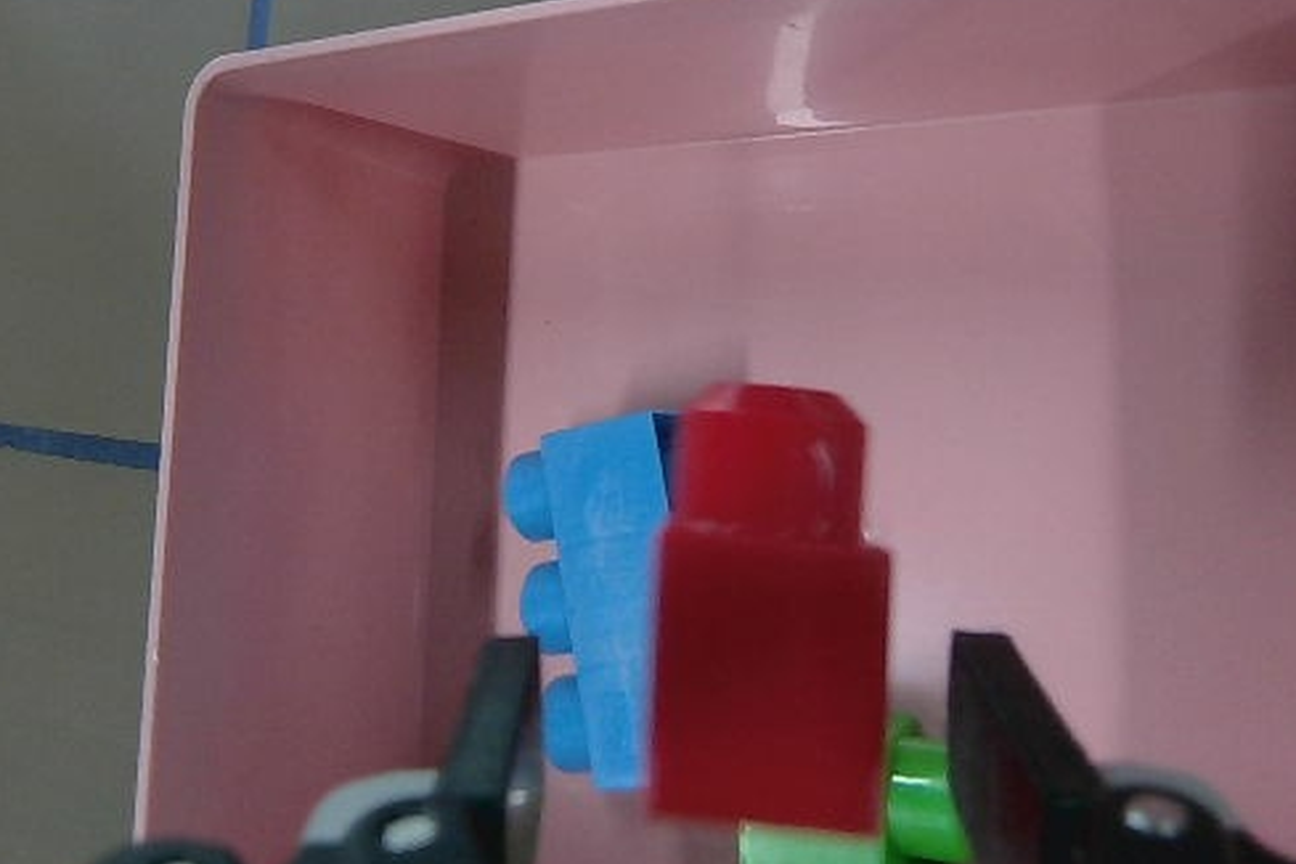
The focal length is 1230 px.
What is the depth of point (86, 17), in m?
0.522
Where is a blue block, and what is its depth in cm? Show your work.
Location: (589, 494)
Edges: (563, 766), (592, 425)
Apparent size = √((592 − 563)² + (766 − 425)²) = 342 px
Actual size ≈ 9.2 cm
Depth = focal length × actual size ÷ apparent size = 1230 × 9.2 ÷ 342 = 33.1 cm
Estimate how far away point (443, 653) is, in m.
0.394
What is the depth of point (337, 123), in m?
0.368
